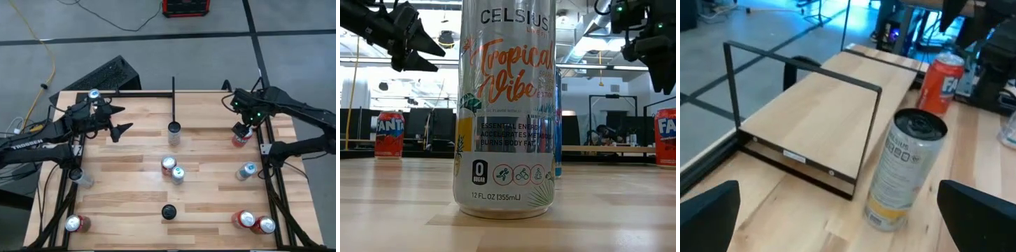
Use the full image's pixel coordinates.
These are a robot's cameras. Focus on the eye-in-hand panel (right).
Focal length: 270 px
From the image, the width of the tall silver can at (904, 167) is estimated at five centimetres.
